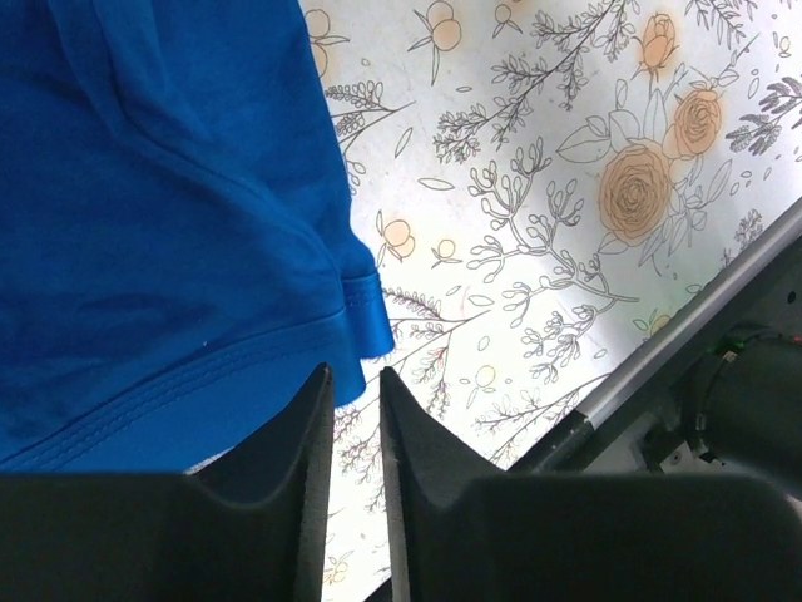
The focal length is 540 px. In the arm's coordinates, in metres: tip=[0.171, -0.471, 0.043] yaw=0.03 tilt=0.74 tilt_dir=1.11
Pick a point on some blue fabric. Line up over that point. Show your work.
Blue fabric: pixel (107, 279)
Spot straight below the gripper: (338, 357)
Error right in the picture ≈ -0.061 m
Error up in the picture ≈ 0.027 m
Picture right, in the arm's axes = (cos(yaw), sin(yaw)) = (cos(0.03), sin(0.03)) = (1.000, 0.030)
Picture up, in the arm's axes = (-sin(yaw), cos(yaw)) = (-0.030, 1.000)
Move = error right · picture right + error up · picture up = -0.061 · (1.000, 0.030) + 0.027 · (-0.030, 1.000) = (-0.062, 0.025) m
Target = tip + move = (0.171, -0.471) + (-0.062, 0.025) = (0.109, -0.446) m
Distance to move = √((-0.062)² + 0.025²) = 0.067 m
Lined up before moving (within 0.02 m)? 0.067 ≥ 0.02, so no
